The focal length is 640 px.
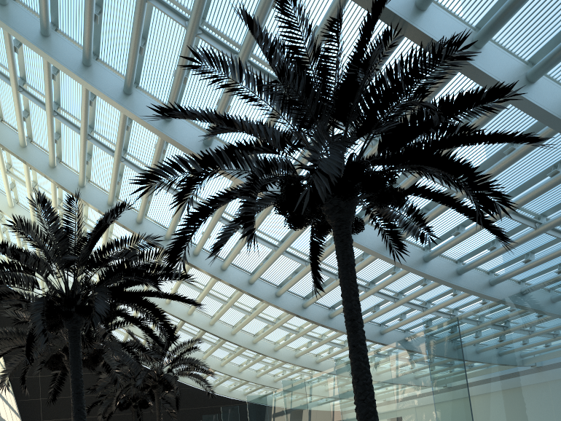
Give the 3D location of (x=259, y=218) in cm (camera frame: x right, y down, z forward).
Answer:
(-54, 21, 1630)

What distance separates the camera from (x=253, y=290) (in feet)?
66.0

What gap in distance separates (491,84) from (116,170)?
10.9 m

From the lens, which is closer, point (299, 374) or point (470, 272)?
point (470, 272)

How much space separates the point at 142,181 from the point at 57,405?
30.5m

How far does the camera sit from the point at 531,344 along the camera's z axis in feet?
21.4

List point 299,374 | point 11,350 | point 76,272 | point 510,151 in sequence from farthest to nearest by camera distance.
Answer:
1. point 299,374
2. point 11,350
3. point 76,272
4. point 510,151

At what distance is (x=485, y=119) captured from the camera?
10571 millimetres

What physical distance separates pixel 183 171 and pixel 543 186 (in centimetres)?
687

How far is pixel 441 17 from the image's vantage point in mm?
9521

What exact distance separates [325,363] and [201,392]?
13.0 meters

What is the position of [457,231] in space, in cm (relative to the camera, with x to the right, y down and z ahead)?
(389, 44, 1401)

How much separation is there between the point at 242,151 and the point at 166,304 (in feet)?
59.1

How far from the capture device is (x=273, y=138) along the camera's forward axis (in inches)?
326

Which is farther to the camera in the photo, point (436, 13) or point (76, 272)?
point (76, 272)

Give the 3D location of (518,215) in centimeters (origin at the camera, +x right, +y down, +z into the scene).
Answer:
(479, 8, 1285)

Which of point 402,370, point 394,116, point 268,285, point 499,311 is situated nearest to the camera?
point 499,311

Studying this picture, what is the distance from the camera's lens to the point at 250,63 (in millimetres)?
12104

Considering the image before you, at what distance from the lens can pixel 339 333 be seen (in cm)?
2188

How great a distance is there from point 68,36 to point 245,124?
795 centimetres

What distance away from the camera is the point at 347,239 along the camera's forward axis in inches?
328

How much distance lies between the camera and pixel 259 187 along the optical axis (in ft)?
24.3

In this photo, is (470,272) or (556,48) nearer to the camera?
(556,48)
